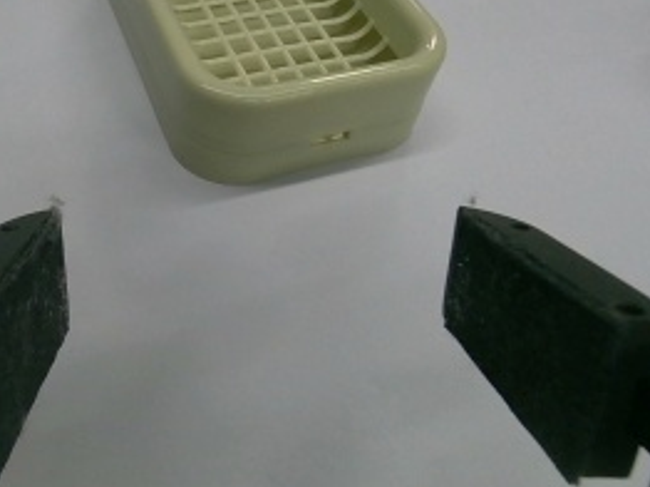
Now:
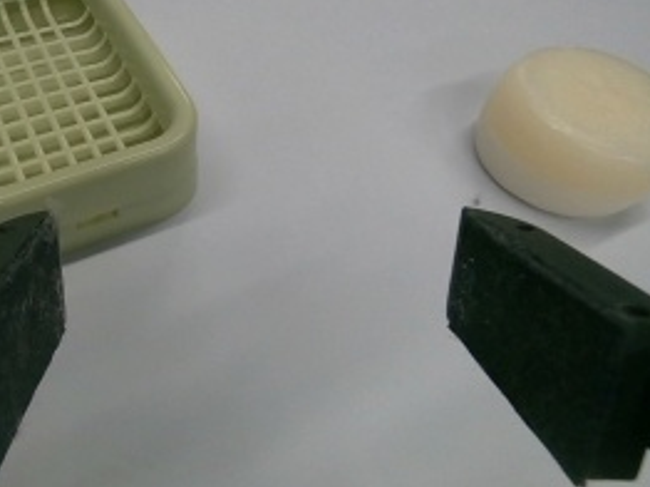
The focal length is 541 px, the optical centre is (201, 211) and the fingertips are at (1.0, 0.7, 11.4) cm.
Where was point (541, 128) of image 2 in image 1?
out of view
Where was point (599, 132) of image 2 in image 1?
out of view
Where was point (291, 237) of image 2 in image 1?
[520, 185]
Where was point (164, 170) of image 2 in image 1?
[403, 94]
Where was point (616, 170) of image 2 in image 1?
out of view
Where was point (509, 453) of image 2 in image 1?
out of view
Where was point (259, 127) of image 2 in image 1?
[470, 73]
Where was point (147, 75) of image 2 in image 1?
out of view
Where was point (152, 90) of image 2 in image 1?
[382, 13]
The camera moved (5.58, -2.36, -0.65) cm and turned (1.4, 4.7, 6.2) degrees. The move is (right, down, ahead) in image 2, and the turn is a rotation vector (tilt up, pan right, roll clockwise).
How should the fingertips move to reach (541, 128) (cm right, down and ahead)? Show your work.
In image 1: out of view, so can't triangulate
Depth ≈ 18.7 cm
Right of the camera ≈ 11.9 cm
Down from the camera ≈ -2.9 cm
From the fingertips = (right, down, depth) - fingertips = (11.9, -2.9, 18.7) - (1.0, 0.7, 11.4) = (10.9, -3.6, 7.3) cm
Between the fingers? no
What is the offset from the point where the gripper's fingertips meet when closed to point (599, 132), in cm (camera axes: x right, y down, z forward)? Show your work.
In image 1: out of view, so can't triangulate
Depth ≈ 18.4 cm
Right of the camera ≈ 13.7 cm
Down from the camera ≈ -2.7 cm
From the fingertips = (right, down, depth) - fingertips = (13.7, -2.7, 18.4) - (1.0, 0.7, 11.4) = (12.7, -3.4, 7.0) cm
Between the fingers? no
